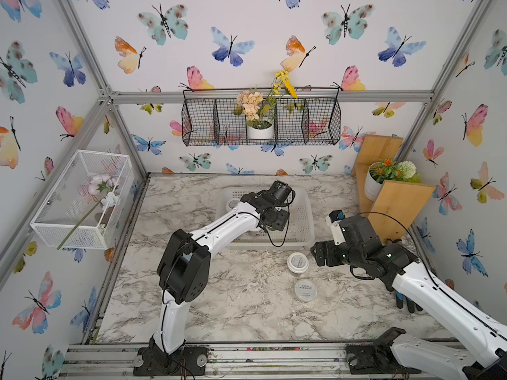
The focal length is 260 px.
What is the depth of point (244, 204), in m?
0.644
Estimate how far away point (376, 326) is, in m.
0.815
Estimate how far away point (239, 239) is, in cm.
100.9
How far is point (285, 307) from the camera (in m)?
0.853
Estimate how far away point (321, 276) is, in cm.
92.2
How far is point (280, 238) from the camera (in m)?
1.017
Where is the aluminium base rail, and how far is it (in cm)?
(284, 361), 76.6 cm
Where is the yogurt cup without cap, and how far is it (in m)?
(306, 290), 0.835 m
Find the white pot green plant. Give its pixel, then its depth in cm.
(385, 169), 91.5 cm
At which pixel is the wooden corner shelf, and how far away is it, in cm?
(399, 204), 85.1 cm
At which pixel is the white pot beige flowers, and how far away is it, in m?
(259, 125), 0.940 m
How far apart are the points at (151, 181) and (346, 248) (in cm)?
92.4
